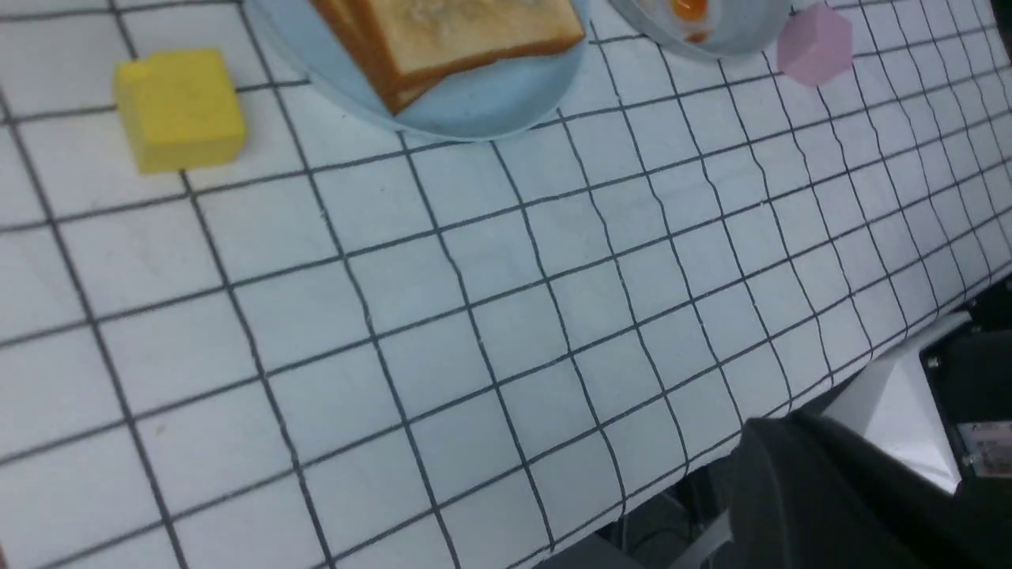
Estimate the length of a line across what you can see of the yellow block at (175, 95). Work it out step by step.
Physical size ≈ 4.2 cm
Edges: (163, 52), (195, 166)
Size in pixels = √((195 − 163)² + (166 − 52)²) = 118 px
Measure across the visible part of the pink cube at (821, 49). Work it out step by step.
Physical size ≈ 5.5 cm
Edges: (784, 26), (850, 67)
Size in pixels = √((850 − 784)² + (67 − 26)²) = 78 px
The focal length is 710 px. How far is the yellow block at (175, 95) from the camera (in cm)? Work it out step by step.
Distance = focal length × physical size ÷ size in pixels = 710 × 4.2 ÷ 118 = 25.3 cm
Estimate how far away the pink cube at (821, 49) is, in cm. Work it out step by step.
Distance = focal length × physical size ÷ size in pixels = 710 × 5.5 ÷ 78 = 50.1 cm
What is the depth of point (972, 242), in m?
0.634
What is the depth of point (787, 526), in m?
0.083
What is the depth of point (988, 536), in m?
0.078
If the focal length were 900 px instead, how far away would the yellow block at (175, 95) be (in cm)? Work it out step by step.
Distance = focal length × physical size ÷ size in pixels = 900 × 4.2 ÷ 118 = 32.0 cm
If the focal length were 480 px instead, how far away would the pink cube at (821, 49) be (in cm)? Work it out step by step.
Distance = focal length × physical size ÷ size in pixels = 480 × 5.5 ÷ 78 = 33.8 cm
